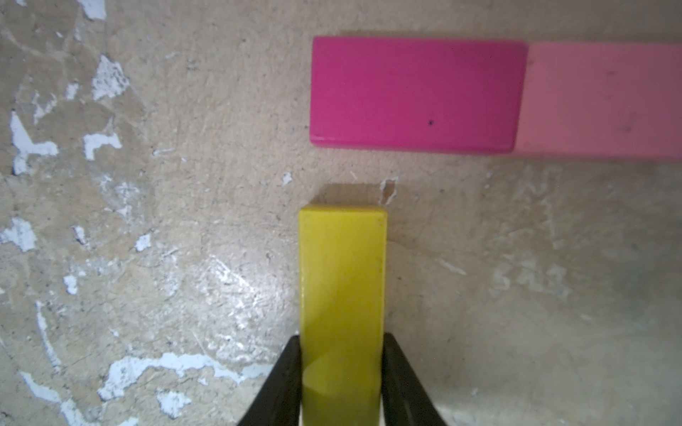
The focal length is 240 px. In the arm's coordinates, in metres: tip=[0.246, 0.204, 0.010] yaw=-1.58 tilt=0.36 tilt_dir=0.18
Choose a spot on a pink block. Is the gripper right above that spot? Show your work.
Pink block: at (602, 92)
Spot straight below the gripper: (340, 349)
Offset right in the image ≈ 0.073 m
Offset up in the image ≈ 0.085 m
Image right, in the arm's axes = (cos(yaw), sin(yaw)) = (cos(-1.58), sin(-1.58)) = (-0.009, -1.000)
Image up, in the arm's axes = (-sin(yaw), cos(yaw)) = (1.000, -0.009)
Move = offset right × image right + offset up × image up = 0.073 × (-0.009, -1.000) + 0.085 × (1.000, -0.009) = (0.084, -0.074) m
Goal = tip + move = (0.246, 0.204) + (0.084, -0.074) = (0.330, 0.130) m
Distance to move = √(0.084² + (-0.074)²) = 0.112 m
Lined up (within 0.02 m)? 0.112 ≥ 0.02, so no
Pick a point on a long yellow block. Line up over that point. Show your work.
Long yellow block: at (342, 234)
Spot straight below the gripper: (340, 349)
Offset right in the image ≈ 0.001 m
Offset up in the image ≈ 0.046 m
Image right, in the arm's axes = (cos(yaw), sin(yaw)) = (cos(-1.58), sin(-1.58)) = (-0.009, -1.000)
Image up, in the arm's axes = (-sin(yaw), cos(yaw)) = (1.000, -0.009)
Move = offset right × image right + offset up × image up = 0.001 × (-0.009, -1.000) + 0.046 × (1.000, -0.009) = (0.046, -0.001) m
Goal = tip + move = (0.246, 0.204) + (0.046, -0.001) = (0.292, 0.203) m
Distance to move = √(0.046² + (-0.001)²) = 0.046 m
Lined up to begin with (within 0.02 m)? 0.046 ≥ 0.02, so no
